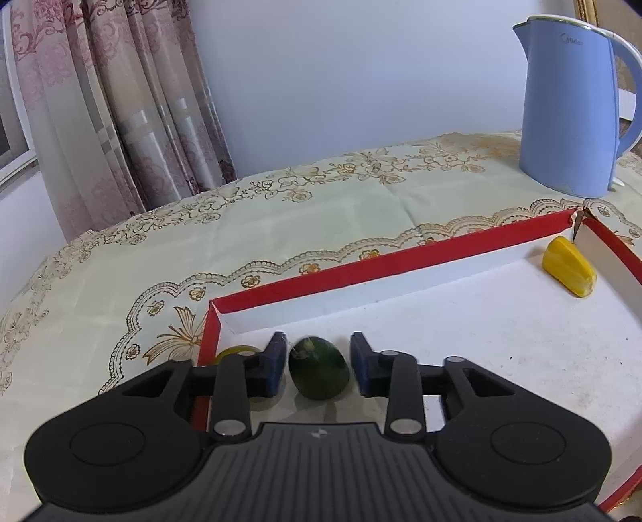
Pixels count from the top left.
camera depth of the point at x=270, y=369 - 3.9 inches
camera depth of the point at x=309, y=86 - 36.5 inches
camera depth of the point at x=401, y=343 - 7.0 inches
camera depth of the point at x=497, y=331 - 6.6 inches
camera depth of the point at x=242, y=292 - 7.8 inches
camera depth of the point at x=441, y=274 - 8.1 inches
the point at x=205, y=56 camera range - 35.0 inches
